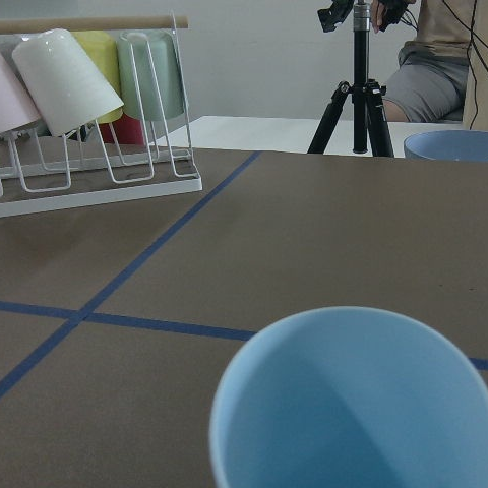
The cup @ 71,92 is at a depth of 435 mm.
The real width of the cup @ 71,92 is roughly 63 mm.
